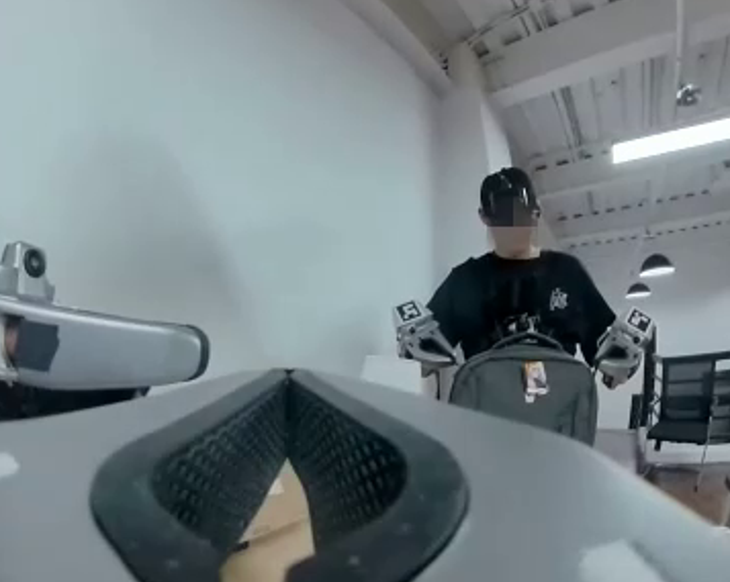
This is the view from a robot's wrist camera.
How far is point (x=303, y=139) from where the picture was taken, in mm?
854 millimeters
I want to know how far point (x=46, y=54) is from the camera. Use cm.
29.1 centimeters
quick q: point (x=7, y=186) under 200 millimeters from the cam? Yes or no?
no
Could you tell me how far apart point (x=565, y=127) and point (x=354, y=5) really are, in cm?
239.0 centimeters
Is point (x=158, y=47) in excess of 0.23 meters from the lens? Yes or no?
yes
